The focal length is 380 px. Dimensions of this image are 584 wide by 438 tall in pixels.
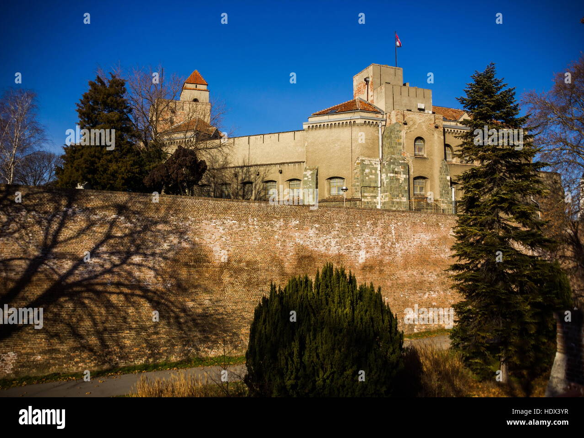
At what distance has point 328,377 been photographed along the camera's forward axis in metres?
9.52

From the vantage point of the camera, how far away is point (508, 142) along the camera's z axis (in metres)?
14.1

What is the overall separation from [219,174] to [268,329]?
24.0 metres

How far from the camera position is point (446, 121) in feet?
108

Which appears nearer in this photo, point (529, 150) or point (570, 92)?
point (529, 150)

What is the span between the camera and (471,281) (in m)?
14.1

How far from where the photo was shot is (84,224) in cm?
1356

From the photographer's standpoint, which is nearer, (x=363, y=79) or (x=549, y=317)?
(x=549, y=317)

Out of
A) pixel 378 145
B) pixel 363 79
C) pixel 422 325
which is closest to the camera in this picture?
pixel 422 325

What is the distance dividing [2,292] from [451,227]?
787 inches

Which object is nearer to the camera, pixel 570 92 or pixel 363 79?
pixel 570 92

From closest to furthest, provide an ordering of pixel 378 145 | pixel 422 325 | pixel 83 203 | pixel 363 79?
1. pixel 83 203
2. pixel 422 325
3. pixel 378 145
4. pixel 363 79

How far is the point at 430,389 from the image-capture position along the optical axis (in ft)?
38.8

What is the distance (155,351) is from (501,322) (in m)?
12.3

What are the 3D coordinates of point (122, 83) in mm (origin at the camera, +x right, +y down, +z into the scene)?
(-10687, -8535, 24170)

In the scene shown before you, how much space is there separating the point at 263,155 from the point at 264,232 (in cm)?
1699

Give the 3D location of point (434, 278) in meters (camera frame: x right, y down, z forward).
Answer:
(7.56, 3.15, 20.28)

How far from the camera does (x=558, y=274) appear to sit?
17.0 m

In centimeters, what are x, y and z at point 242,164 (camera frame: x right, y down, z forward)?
(-425, -466, 3289)

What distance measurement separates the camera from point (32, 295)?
496 inches

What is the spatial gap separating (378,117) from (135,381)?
24.2m

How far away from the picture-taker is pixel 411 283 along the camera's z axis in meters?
19.6

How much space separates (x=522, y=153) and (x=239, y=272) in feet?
38.3
